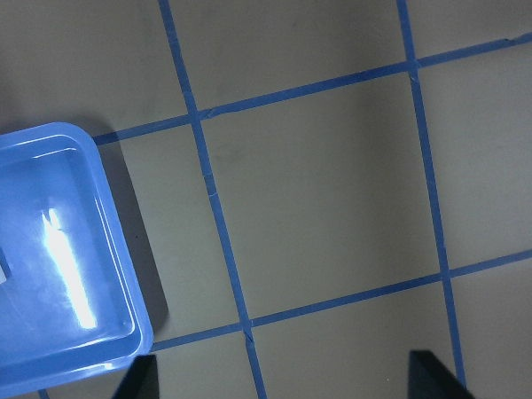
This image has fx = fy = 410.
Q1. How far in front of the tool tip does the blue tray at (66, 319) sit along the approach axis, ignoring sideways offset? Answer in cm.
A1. 29.0 centimetres

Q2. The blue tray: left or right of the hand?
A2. left

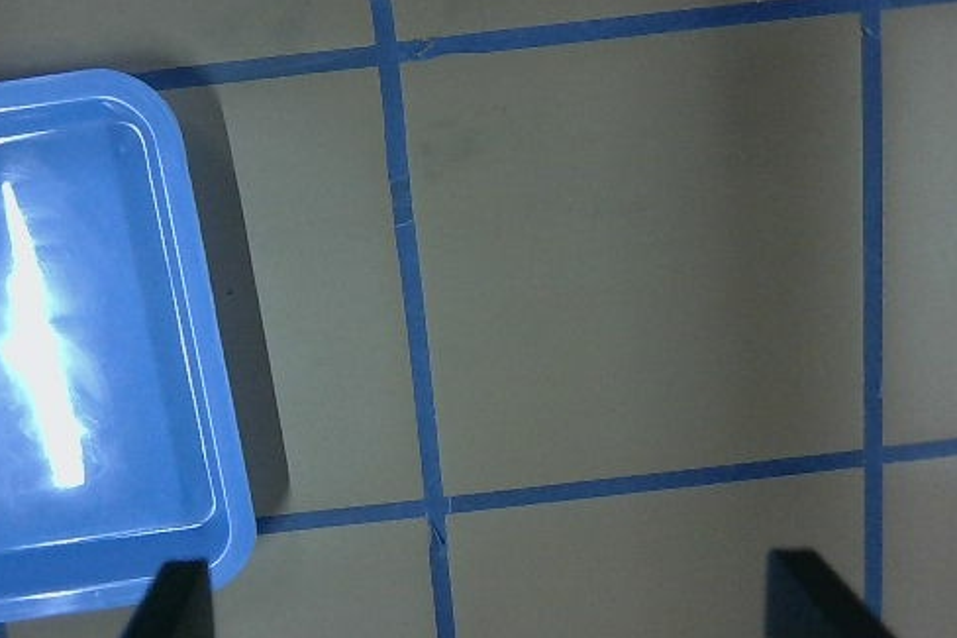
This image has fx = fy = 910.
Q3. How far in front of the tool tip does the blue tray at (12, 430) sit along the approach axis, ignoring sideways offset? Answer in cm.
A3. 30.7 centimetres

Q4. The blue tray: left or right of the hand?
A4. left

